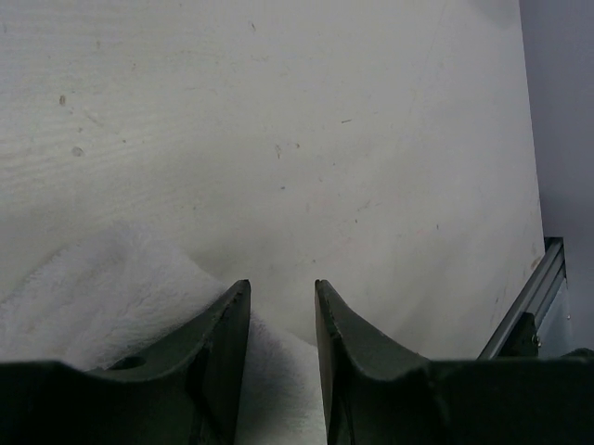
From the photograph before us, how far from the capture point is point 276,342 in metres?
0.160

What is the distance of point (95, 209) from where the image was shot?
13.9cm

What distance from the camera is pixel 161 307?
13.4 centimetres

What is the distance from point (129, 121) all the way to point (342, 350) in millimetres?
126

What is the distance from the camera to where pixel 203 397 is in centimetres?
7.1

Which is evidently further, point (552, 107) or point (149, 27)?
point (552, 107)

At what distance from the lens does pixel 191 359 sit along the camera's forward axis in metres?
0.073

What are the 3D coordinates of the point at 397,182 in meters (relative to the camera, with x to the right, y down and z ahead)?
(0.073, -0.033, 0.278)

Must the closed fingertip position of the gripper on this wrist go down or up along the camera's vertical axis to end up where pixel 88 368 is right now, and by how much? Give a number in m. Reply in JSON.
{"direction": "down", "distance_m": 0.024}

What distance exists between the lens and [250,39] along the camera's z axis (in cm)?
18.7

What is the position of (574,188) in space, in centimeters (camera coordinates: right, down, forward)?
(41.7, -5.7, 55.1)

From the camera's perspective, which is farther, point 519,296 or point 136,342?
point 519,296

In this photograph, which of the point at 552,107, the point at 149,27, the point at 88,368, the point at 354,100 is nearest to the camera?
the point at 88,368

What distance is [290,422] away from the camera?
0.153 m

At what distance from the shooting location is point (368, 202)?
0.253 m

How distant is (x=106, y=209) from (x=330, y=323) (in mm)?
101

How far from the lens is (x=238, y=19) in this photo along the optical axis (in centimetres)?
18.2

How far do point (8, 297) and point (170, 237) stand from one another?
0.059 meters

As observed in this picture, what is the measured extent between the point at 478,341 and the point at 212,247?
33.2 centimetres

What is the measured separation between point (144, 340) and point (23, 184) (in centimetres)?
6.8

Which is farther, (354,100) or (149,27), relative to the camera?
(354,100)

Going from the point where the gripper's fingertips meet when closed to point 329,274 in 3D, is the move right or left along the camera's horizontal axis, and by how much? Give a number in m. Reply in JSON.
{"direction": "right", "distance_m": 0.024}

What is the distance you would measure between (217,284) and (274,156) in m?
0.079

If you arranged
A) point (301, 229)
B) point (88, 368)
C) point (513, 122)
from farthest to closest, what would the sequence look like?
point (513, 122), point (301, 229), point (88, 368)

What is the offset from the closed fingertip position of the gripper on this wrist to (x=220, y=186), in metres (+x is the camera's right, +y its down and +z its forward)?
(-0.032, -0.043, 0.027)

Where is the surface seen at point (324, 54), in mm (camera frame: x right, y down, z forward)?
(13, -106, 223)

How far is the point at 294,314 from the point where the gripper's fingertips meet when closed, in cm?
6.6
